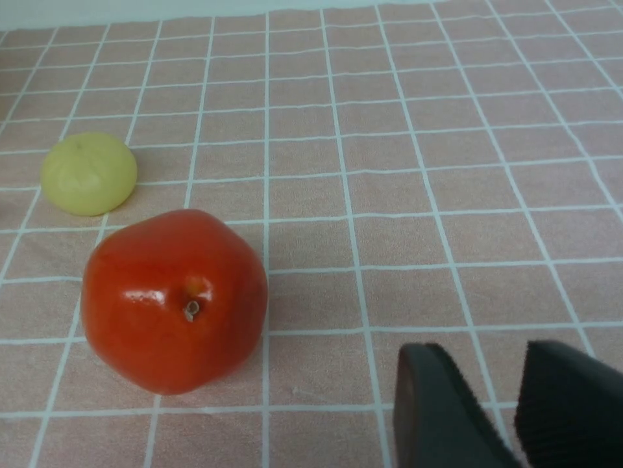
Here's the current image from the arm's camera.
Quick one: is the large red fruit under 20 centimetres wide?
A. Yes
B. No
A

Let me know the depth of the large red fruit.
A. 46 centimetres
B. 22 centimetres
B

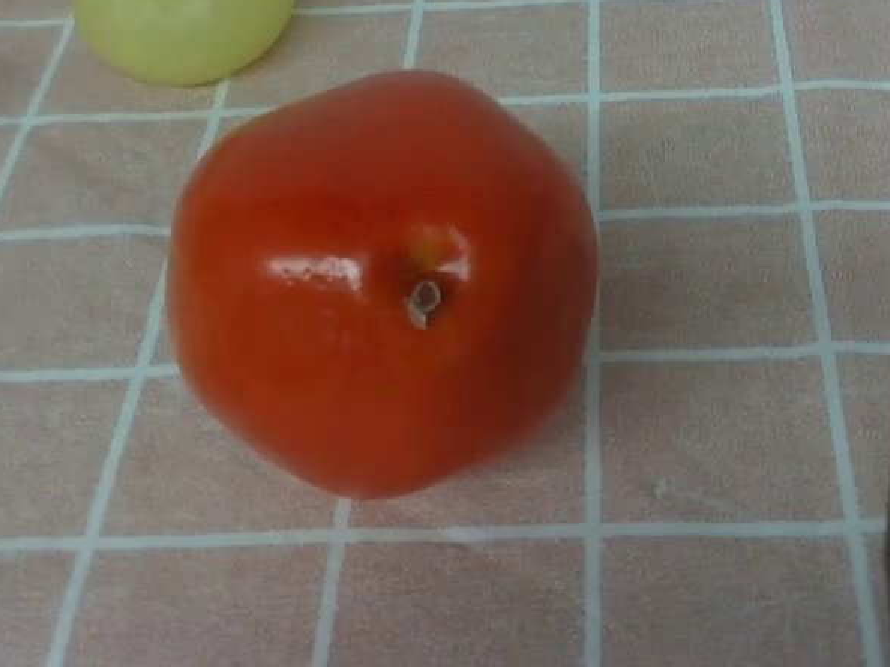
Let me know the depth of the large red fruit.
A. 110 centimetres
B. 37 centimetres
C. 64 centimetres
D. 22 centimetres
D

